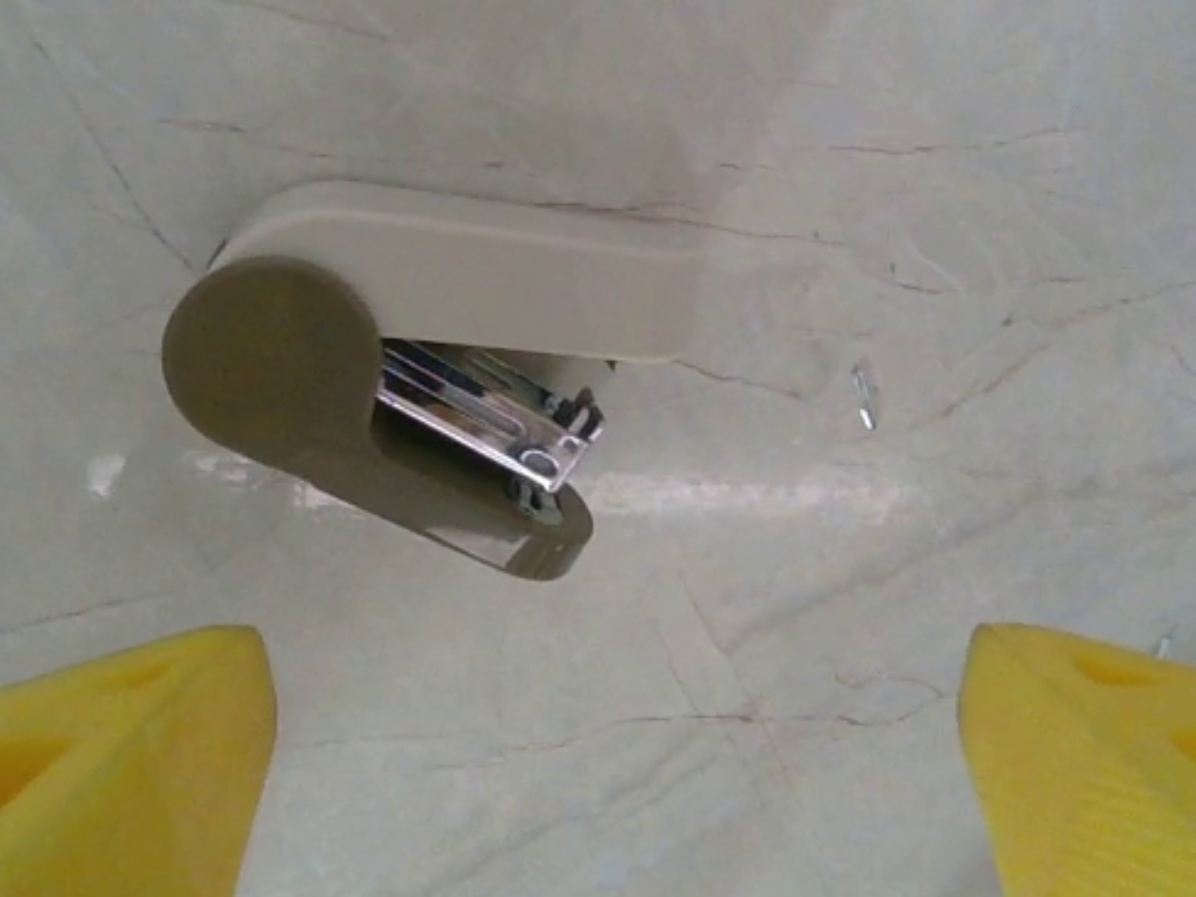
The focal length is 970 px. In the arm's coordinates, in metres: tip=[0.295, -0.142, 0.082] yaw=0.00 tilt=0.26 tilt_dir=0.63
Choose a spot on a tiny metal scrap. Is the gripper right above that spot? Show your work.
Tiny metal scrap: pixel (863, 395)
Where the gripper would land: (546, 468)
Error right in the picture ≈ 0.057 m
Error up in the picture ≈ -0.002 m
Picture right, in the arm's axes = (cos(yaw), sin(yaw)) = (cos(0.00), sin(0.00)) = (1.000, 0.000)
Picture up, in the arm's axes = (-sin(yaw), cos(yaw)) = (0.000, 1.000)
Move = error right · picture right + error up · picture up = 0.057 · (1.000, 0.000) + (-0.002) · (0.000, 1.000) = (0.057, -0.002) m
New position = tip + move = (0.295, -0.142) + (0.057, -0.002) = (0.352, -0.144) m
Distance to move = √(0.057² + (-0.002)²) = 0.057 m
Lined up (within 0.02 m)? 0.057 ≥ 0.02, so no
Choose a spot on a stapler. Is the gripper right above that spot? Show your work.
Stapler: pixel (427, 354)
Where the gripper would land: (546, 468)
Error right in the picture ≈ -0.015 m
Error up in the picture ≈ 0.017 m
Picture right, in the arm's axes = (cos(yaw), sin(yaw)) = (cos(0.00), sin(0.00)) = (1.000, 0.000)
Picture up, in the arm's axes = (-sin(yaw), cos(yaw)) = (0.000, 1.000)
Move = error right · picture right + error up · picture up = -0.015 · (1.000, 0.000) + 0.017 · (0.000, 1.000) = (-0.015, 0.017) m
New position = tip + move = (0.295, -0.142) + (-0.015, 0.017) = (0.280, -0.125) m
Distance to move = √((-0.015)² + 0.017²) = 0.023 m
Lined up (within 0.02 m)? 0.023 ≥ 0.02, so no
